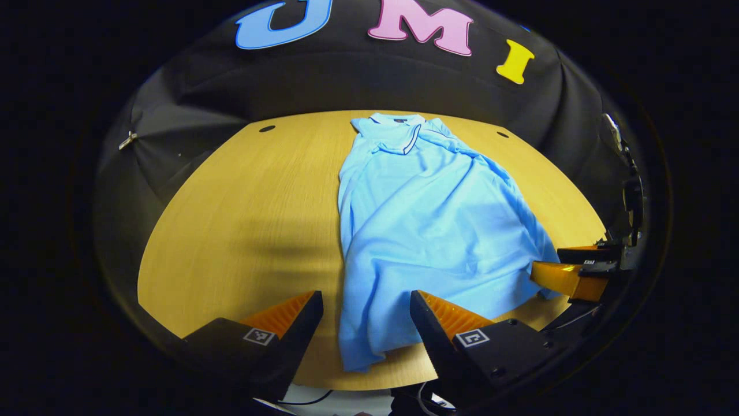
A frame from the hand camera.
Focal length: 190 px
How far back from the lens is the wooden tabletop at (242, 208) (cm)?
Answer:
Its depth is about 21.6cm.
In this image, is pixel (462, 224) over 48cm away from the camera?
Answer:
No
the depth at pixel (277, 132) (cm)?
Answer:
About 41.3cm from the camera.
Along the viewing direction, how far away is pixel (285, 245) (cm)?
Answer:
Somewhere near 18.3cm.
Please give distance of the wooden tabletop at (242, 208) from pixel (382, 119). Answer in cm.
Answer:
Around 42.1cm.
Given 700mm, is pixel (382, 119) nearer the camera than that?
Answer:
Yes
